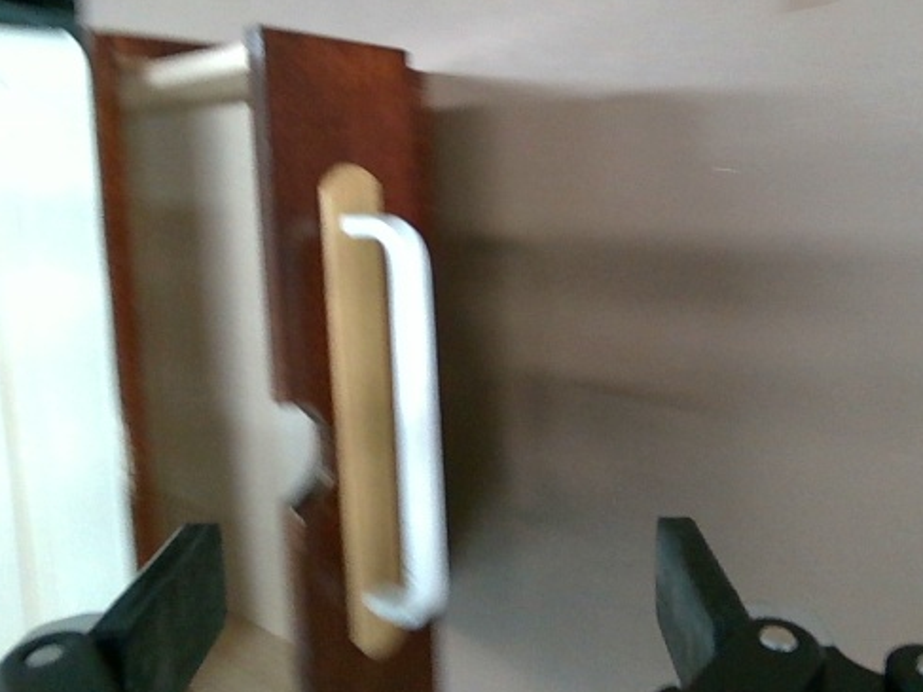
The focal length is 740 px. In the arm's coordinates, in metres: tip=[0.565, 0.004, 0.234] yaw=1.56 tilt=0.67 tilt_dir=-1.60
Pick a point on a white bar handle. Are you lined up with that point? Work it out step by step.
White bar handle: at (414, 601)
Spot straight below the gripper: (770, 307)
Offset right in the picture ≈ -0.093 m
Offset up in the picture ≈ -0.110 m
Picture right, in the arm's axes = (cos(yaw), sin(yaw)) = (cos(1.56), sin(1.56)) = (0.011, 1.000)
Picture up, in the arm's axes = (-sin(yaw), cos(yaw)) = (-1.000, 0.011)
Move = offset right * picture right + offset up * picture up = -0.093 * (0.011, 1.000) + (-0.110) * (-1.000, 0.011) = (0.109, -0.094) m
New position = tip + move = (0.565, 0.004) + (0.109, -0.094) = (0.674, -0.090) m
Distance to move = sqrt(0.109^2 + (-0.094)^2) = 0.144 m
Lined up (within 0.02 m)? 0.144 >= 0.02, so no
